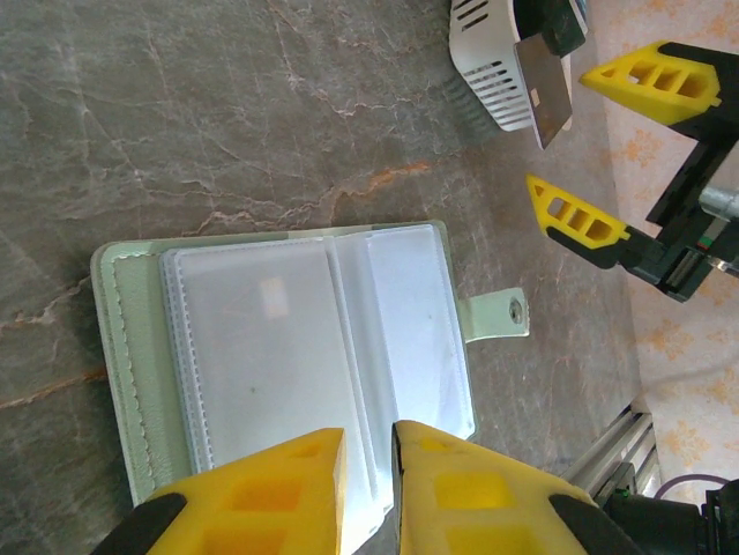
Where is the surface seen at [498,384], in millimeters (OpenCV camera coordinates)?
(76, 60, 257)

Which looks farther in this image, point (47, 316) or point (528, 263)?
point (528, 263)

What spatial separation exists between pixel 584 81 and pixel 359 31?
0.423ft

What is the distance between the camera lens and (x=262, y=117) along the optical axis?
145mm

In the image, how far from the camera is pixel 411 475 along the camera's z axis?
0.07m

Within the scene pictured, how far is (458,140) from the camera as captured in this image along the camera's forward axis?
0.26m

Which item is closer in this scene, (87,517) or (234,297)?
(87,517)

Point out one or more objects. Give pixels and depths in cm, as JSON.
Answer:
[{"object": "card holder", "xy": [300, 347], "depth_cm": 13.1}]

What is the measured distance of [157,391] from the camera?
100mm

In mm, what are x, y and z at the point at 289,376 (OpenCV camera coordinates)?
(-21, 27, 127)

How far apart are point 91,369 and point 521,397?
248mm

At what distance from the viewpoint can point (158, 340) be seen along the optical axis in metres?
0.10

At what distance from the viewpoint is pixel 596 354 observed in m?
0.44

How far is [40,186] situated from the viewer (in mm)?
94

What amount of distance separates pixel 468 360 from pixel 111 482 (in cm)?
17.3

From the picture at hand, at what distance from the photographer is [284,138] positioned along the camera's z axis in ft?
0.49

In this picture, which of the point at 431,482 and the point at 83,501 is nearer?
the point at 431,482

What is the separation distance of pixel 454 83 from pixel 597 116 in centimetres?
44.6
